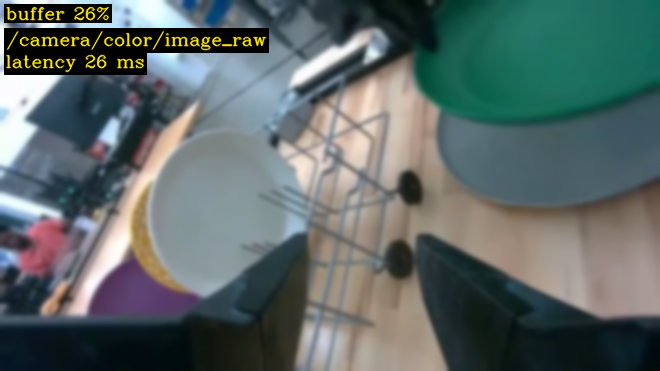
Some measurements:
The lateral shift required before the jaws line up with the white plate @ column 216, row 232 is 0.161 m to the left.
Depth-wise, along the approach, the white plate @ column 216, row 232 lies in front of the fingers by 0.290 m.
